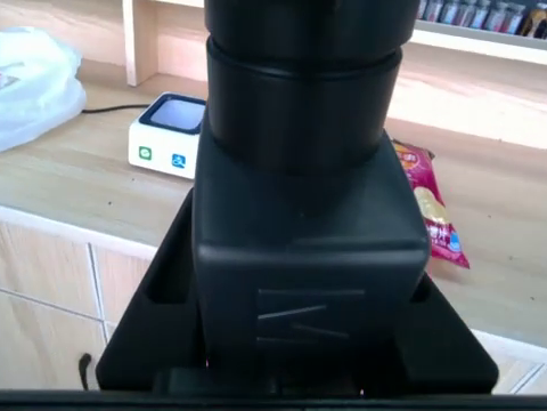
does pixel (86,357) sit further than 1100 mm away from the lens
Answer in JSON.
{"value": false}

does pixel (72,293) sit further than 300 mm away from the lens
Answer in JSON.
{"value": true}

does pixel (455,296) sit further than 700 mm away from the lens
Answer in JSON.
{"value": false}

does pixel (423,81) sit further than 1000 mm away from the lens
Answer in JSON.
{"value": false}

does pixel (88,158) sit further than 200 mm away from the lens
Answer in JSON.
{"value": true}

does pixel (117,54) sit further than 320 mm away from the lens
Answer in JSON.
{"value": true}

